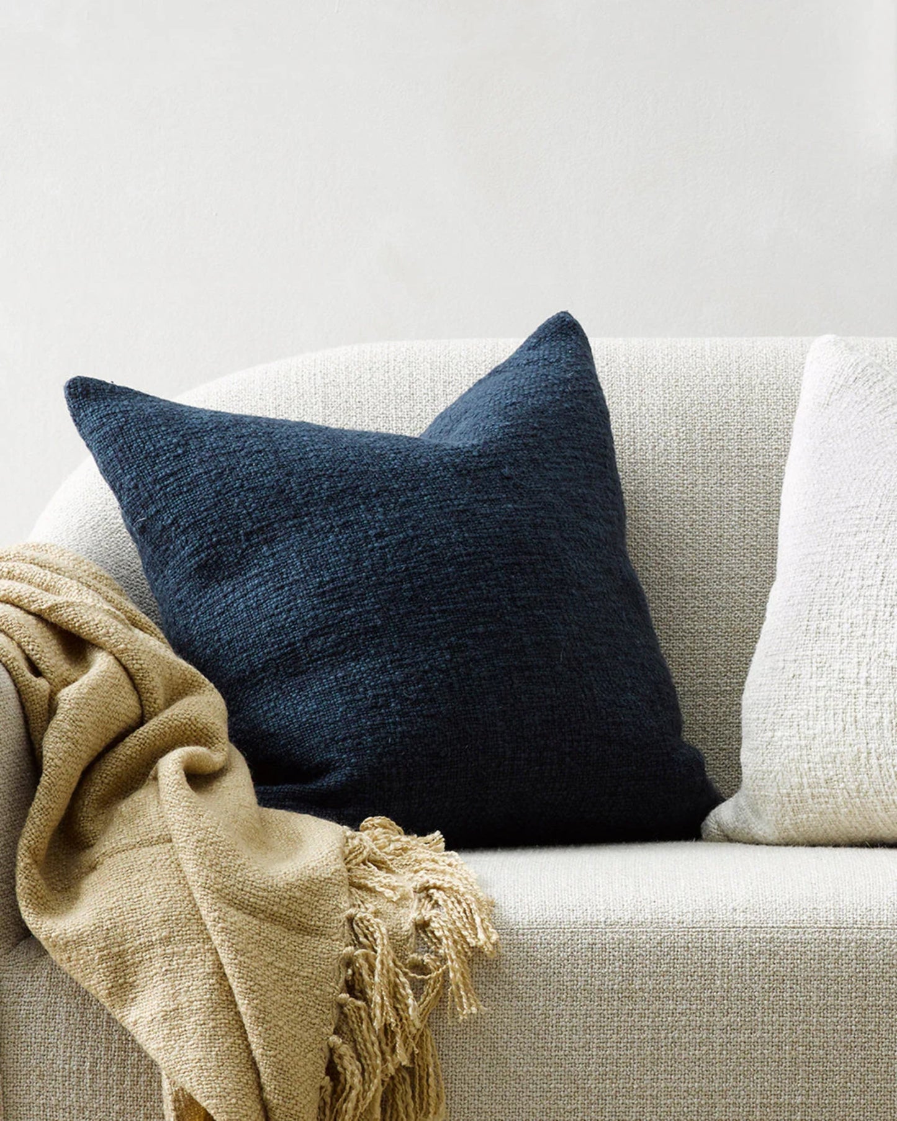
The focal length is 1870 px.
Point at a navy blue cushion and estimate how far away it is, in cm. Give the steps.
Position in the image: (416, 606)
Endpoints: (66, 390), (717, 798)
Size in the image = √((717 - 66)² + (798 - 390)²) = 768 px
Real size ≈ 62.0 cm
Distance from the camera = focal length × real size / size in the image = 1870 × 62.0 / 768 = 151.0 cm
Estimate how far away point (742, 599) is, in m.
1.73
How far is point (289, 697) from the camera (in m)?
1.48
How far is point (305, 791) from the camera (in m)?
1.46
